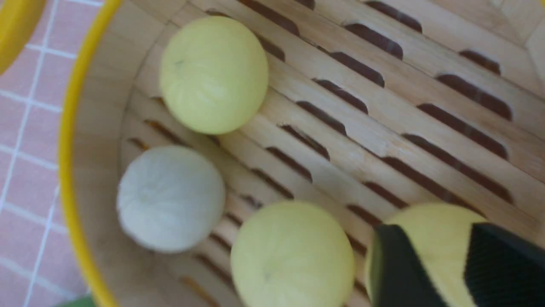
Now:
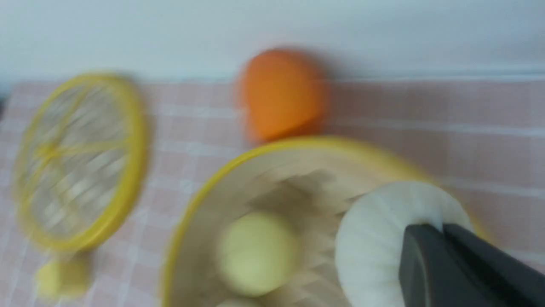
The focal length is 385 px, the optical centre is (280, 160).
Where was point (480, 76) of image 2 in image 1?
out of view
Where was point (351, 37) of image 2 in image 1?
out of view
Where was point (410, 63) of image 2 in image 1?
out of view
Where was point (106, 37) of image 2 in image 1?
out of view
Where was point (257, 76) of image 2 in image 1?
out of view
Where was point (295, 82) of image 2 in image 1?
out of view
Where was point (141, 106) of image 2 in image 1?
out of view
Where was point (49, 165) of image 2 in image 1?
out of view
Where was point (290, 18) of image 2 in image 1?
out of view
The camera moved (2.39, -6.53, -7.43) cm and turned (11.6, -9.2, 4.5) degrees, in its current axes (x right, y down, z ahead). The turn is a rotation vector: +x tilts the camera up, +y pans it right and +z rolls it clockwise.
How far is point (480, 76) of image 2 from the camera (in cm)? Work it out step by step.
Same point in image 1: out of view, so can't triangulate
Depth ~ 27.3 cm
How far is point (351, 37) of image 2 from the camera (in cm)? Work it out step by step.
Same point in image 1: out of view, so can't triangulate
Depth ~ 28.1 cm
